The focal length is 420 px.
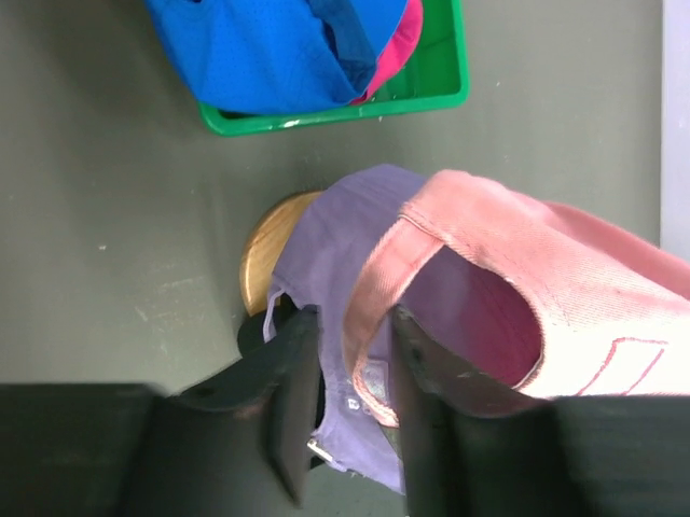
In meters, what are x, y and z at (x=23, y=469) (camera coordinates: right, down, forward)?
(-0.024, 0.015, 0.031)

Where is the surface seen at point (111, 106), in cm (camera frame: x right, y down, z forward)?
(-18.2, -11.7, 31.7)

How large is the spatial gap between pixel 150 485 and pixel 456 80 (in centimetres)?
42.1

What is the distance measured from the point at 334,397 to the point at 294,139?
0.830ft

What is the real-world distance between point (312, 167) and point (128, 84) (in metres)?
0.16

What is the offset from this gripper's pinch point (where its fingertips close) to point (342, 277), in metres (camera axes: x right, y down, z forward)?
(-0.005, -0.010, 0.060)

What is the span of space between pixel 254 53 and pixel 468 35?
0.32m

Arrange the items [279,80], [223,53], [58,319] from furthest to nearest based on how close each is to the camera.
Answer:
[58,319] > [279,80] > [223,53]

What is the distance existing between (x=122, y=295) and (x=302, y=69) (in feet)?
0.74

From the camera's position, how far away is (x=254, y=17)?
0.764 ft

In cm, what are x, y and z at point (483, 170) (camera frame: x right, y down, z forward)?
(15.8, -10.5, 49.8)

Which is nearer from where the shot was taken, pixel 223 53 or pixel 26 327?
pixel 223 53

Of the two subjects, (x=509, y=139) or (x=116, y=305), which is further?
(x=509, y=139)

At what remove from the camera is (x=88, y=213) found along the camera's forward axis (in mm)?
319

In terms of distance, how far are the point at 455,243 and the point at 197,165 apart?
279 millimetres

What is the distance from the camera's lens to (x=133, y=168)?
32.9 centimetres

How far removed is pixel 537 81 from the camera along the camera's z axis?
0.52 metres

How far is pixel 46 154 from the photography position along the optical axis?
0.30 m

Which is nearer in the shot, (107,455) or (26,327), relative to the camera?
(107,455)

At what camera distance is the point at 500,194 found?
5.97 inches

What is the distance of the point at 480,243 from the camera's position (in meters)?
0.13

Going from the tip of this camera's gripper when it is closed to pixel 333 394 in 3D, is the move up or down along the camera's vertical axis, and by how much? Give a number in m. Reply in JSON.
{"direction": "down", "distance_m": 0.050}

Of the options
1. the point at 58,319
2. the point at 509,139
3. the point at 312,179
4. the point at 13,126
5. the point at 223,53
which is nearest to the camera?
the point at 223,53

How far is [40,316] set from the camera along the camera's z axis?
31.3cm

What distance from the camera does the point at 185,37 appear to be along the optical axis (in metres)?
0.21

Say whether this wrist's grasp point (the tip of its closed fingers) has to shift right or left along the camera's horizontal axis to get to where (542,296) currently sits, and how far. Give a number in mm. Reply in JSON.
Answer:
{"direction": "right", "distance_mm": 55}

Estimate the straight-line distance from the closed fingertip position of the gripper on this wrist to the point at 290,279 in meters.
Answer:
0.09
